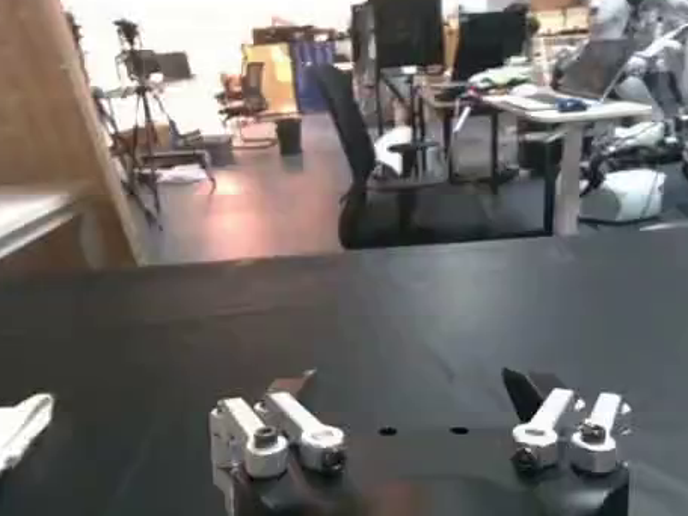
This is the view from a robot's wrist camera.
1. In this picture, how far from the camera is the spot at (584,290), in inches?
It's roughly 20.1 in from the lens.
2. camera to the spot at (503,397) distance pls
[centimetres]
I'd estimate 37.7 cm.
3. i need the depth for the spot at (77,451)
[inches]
Somewhere near 15.3 in.
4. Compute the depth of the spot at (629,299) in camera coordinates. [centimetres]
Close to 48.3 cm.
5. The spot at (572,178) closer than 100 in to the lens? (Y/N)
Y.
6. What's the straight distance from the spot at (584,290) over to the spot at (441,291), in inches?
They're about 6.1 in apart.
